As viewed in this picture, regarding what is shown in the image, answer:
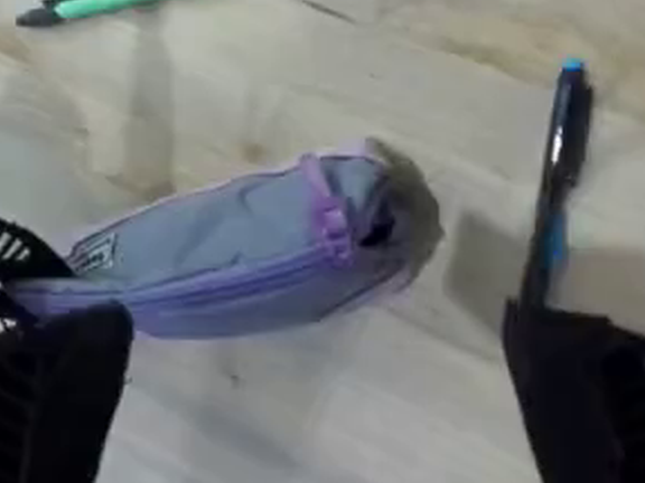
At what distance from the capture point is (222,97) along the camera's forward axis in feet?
1.488

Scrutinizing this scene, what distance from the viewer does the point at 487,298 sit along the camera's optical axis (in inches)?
16.16

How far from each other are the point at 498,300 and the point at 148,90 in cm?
22.9

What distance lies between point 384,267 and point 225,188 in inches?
3.57

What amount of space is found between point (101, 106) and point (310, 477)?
0.248 m

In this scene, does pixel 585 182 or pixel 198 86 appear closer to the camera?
pixel 585 182

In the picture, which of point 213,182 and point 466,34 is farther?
point 213,182

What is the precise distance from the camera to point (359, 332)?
1.442ft

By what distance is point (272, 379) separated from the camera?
1.521 ft

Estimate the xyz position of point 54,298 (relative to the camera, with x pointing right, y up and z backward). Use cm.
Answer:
(-12.9, -2.8, -39.4)

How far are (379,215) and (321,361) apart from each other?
0.369 ft

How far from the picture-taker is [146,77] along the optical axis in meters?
0.470

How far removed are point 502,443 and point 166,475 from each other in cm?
21.0

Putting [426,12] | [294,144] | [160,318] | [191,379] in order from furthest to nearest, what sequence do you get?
[191,379] > [294,144] > [426,12] > [160,318]

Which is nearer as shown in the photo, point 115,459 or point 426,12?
point 426,12

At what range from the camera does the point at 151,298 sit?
37.0 centimetres

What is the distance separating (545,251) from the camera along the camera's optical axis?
39.1 centimetres

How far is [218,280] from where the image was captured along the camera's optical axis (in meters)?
0.354

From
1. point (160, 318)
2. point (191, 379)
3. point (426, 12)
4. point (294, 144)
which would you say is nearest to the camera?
point (160, 318)

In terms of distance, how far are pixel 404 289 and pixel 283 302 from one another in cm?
8.9

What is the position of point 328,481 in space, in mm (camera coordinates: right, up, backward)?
(3, -136, -459)

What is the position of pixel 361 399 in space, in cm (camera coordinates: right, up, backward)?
(2.1, -8.6, -44.4)

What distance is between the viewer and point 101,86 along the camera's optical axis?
0.483 metres
